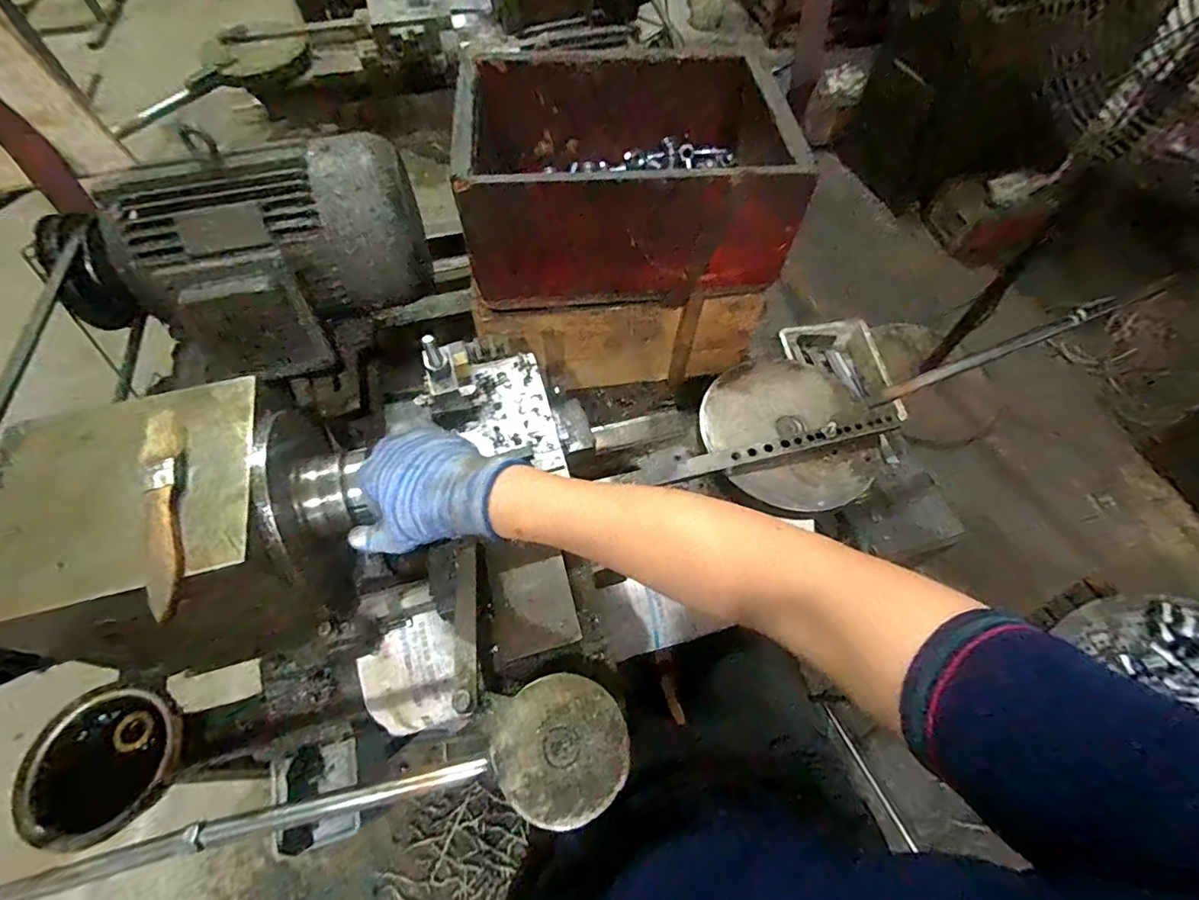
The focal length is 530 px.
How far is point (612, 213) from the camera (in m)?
0.540
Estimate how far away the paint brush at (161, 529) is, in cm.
34.6
